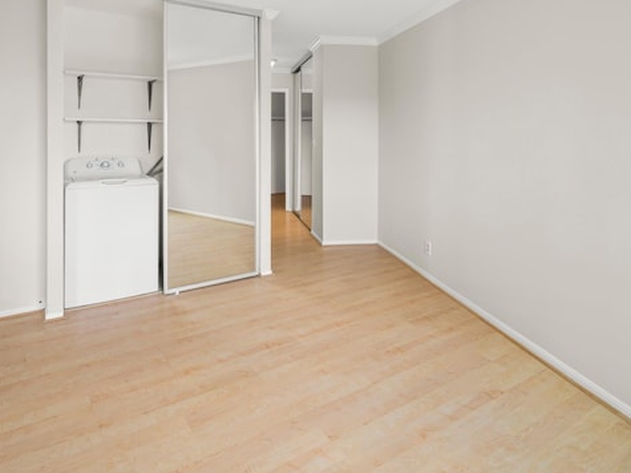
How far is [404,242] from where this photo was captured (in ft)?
16.9

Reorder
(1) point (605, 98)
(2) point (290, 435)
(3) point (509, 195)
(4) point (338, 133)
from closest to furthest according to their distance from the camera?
(2) point (290, 435) → (1) point (605, 98) → (3) point (509, 195) → (4) point (338, 133)

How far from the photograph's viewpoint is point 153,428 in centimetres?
206

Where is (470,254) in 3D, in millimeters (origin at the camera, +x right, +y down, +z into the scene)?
(1244, 147, 3816)

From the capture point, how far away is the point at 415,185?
4.85 m

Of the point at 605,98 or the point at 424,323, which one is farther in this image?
the point at 424,323

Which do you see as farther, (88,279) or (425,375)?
(88,279)

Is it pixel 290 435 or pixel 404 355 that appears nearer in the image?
pixel 290 435

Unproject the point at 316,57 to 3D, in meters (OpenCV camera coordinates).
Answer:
(0.00, -2.24, 5.81)

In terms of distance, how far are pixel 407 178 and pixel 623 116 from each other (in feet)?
8.82

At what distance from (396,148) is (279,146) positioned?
10.9ft

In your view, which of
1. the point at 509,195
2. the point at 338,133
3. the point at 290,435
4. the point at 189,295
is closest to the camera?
the point at 290,435

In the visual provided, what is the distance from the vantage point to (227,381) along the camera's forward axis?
8.23ft

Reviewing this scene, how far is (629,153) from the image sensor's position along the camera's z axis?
2.35 metres

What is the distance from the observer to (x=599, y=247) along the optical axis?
2536mm

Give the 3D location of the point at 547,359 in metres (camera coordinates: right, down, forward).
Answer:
(1.39, 0.74, 2.88)

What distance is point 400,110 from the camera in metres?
5.08

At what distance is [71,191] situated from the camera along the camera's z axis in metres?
3.38

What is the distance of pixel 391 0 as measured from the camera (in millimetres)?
4175

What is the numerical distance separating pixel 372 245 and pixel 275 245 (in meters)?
1.25

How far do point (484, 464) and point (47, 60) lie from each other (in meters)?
3.72

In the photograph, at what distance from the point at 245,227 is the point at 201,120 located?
1093mm

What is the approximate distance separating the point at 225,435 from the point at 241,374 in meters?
0.57
